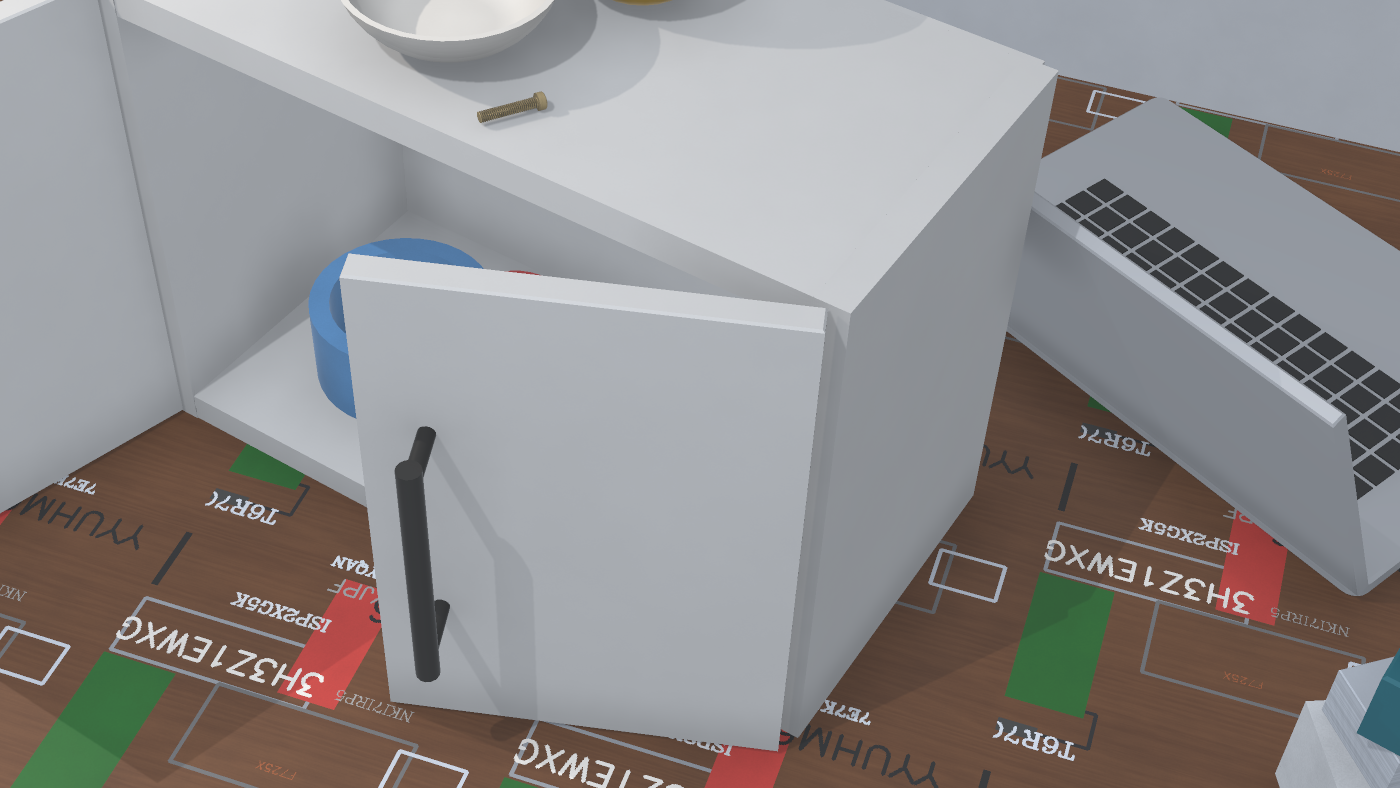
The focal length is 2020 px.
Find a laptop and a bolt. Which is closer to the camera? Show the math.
Laptop: pixel (1196, 368), depth ≈ 93.6 cm
Bolt: pixel (514, 107), depth ≈ 83.8 cm
Comparison: 83.8 < 93.6
Answer: bolt
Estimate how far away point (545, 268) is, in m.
1.156
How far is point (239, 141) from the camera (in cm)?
102.5
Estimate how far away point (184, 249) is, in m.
1.022
